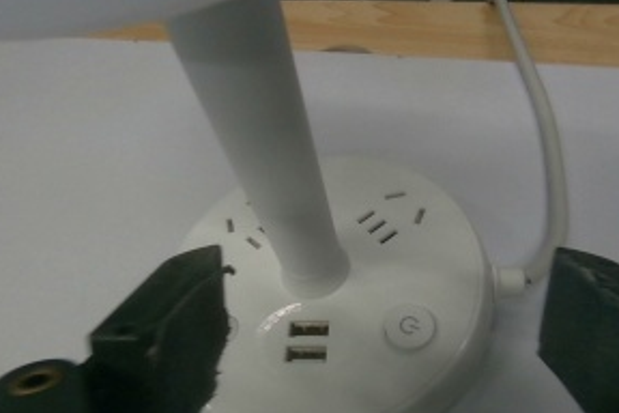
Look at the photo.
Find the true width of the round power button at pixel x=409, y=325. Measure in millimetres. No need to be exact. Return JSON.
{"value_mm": 16}

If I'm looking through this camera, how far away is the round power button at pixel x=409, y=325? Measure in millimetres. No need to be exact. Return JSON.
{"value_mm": 147}

